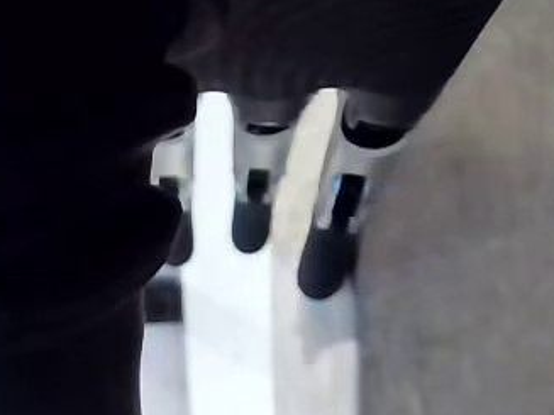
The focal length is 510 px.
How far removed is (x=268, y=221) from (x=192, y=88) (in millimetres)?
102

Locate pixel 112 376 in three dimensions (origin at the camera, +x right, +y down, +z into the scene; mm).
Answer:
(-23, 24, 67)

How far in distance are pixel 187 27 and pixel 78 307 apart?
0.109 ft

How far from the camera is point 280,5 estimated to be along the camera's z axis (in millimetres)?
70

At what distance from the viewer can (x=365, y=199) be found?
13.9 centimetres

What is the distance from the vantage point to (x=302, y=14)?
0.237 feet

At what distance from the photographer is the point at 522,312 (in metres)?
0.16

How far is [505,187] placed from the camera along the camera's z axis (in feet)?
0.53

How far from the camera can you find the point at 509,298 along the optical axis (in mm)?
163

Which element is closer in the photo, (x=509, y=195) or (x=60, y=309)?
(x=60, y=309)

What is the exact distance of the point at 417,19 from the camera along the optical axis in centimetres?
7.8

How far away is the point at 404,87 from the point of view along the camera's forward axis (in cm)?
9.6

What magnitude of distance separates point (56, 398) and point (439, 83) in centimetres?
8.3

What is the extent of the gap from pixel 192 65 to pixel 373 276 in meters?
0.09

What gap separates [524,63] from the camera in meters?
0.16

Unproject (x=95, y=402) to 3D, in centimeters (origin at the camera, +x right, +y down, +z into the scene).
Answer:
(-2.5, 2.7, 6.4)

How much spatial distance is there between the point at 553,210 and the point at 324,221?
0.07 metres

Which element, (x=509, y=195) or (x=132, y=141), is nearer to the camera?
(x=132, y=141)

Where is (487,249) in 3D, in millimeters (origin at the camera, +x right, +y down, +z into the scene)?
(62, 14, 161)
